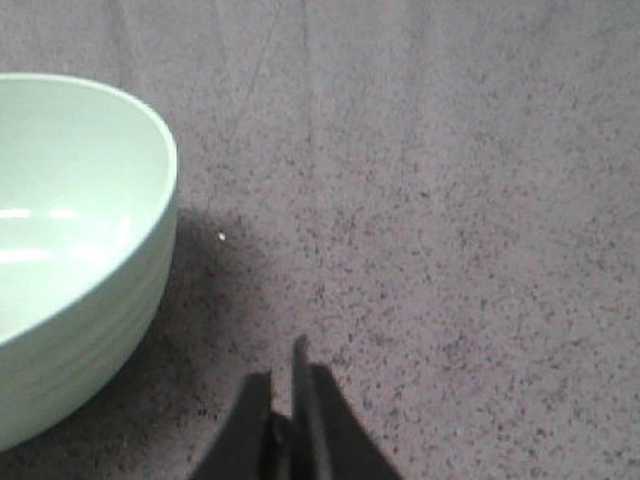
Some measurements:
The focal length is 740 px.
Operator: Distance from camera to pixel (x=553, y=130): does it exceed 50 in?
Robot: No.
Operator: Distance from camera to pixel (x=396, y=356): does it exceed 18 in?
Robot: No.
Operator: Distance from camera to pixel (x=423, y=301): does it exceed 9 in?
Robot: Yes.
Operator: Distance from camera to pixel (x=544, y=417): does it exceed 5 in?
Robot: Yes.
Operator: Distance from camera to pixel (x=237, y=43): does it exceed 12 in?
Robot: Yes.
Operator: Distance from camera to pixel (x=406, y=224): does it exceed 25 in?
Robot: No.
